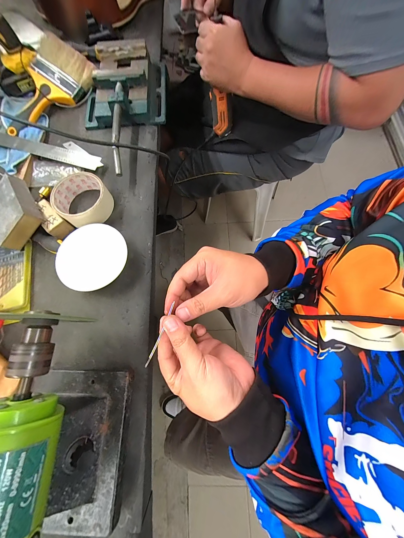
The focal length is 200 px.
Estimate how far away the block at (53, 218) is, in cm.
33.3
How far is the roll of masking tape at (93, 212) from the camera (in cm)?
34.0
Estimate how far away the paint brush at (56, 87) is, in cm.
41.6
